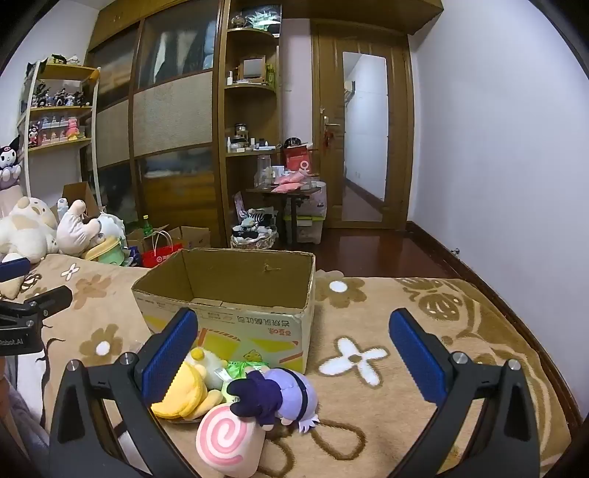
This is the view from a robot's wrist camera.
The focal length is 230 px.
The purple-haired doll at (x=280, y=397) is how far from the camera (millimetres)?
approx. 171 millimetres
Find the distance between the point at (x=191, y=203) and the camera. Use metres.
approx. 1.369 metres
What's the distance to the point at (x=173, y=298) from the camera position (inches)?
approx. 13.5 inches
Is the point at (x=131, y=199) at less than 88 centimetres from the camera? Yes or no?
no
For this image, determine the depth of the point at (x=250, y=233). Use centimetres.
approx. 129.2 centimetres
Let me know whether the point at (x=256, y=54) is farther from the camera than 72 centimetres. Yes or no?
yes
